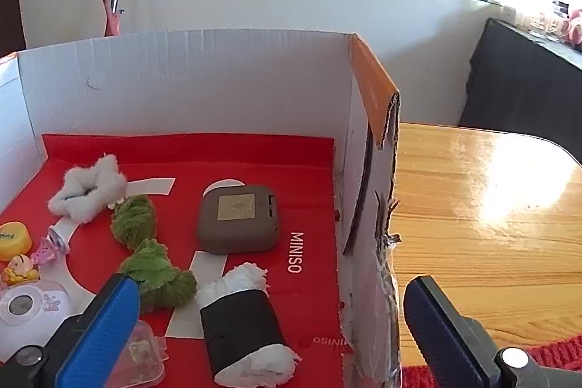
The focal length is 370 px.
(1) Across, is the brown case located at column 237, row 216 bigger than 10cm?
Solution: no
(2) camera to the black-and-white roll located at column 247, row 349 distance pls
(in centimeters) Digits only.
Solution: 13.3
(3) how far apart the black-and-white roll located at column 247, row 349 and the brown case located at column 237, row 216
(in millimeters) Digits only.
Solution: 94
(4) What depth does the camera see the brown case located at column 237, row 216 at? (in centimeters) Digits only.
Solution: 21.4
